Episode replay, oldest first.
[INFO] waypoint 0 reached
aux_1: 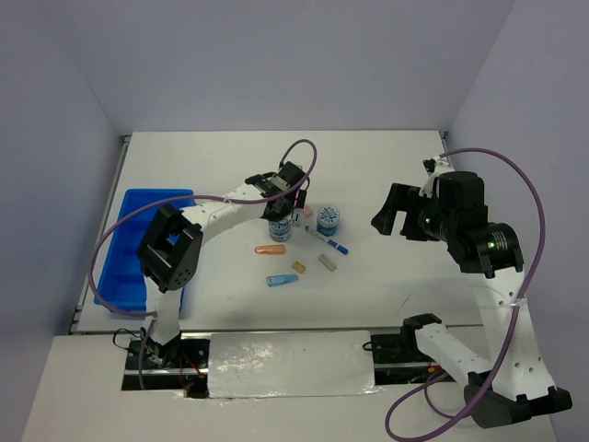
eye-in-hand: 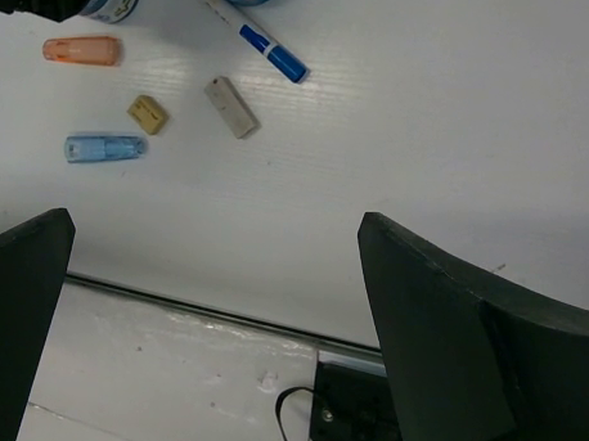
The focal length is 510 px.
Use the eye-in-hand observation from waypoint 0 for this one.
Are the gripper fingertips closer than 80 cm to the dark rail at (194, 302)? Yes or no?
yes
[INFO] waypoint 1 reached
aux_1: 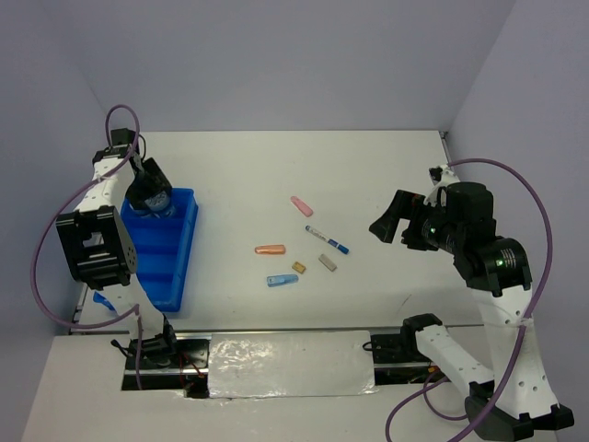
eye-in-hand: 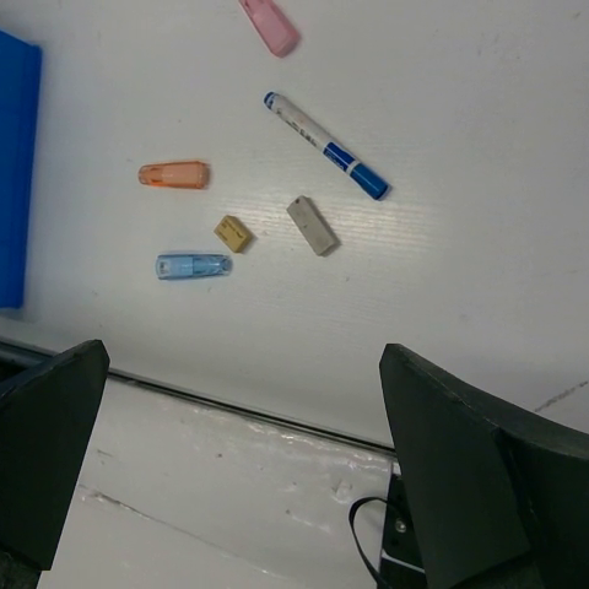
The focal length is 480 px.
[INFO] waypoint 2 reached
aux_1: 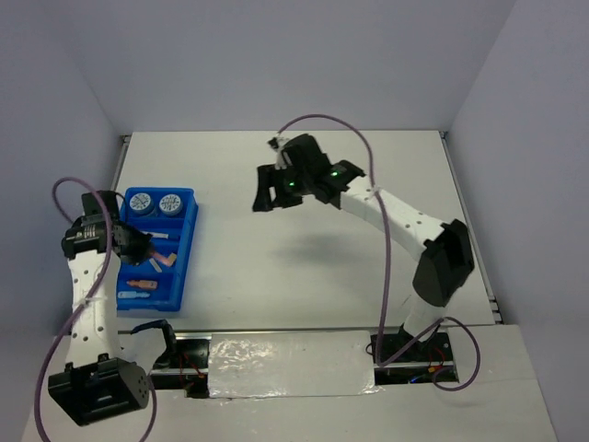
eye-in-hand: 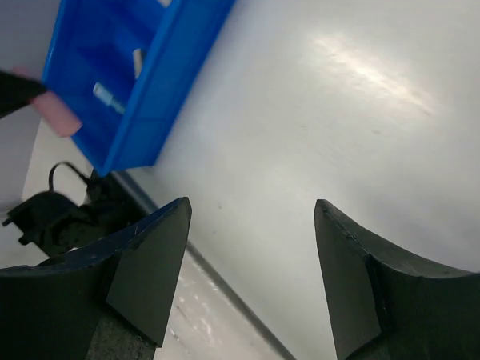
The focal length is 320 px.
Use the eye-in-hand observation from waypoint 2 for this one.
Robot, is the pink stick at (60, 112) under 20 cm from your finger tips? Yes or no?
no
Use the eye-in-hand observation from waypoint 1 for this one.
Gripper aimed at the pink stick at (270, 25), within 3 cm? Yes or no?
no
